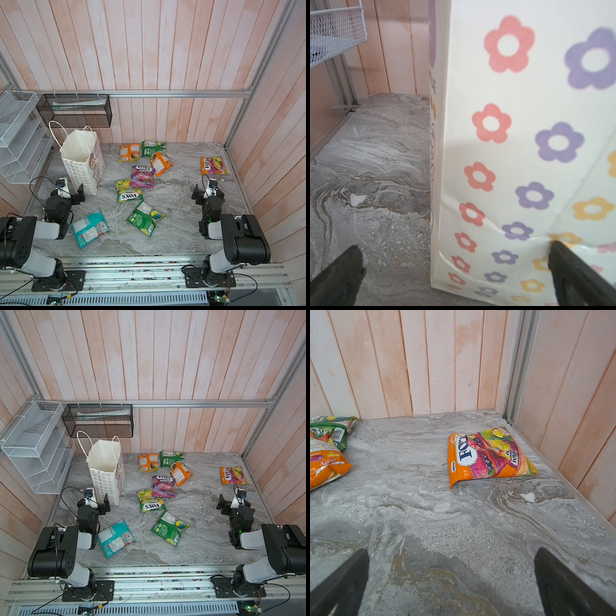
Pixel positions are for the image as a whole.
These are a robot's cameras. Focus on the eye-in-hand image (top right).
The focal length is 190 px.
Q1. what's the in-plane offset to the bag @ (556,102) from the tool tip's line
Give it in mm. Just the number. Use signs: + is right and up.
A1. 32, 72

Q2. Please report the distance between the lens and the bag @ (556,102). Give it in mm. Just the number.
A2. 61

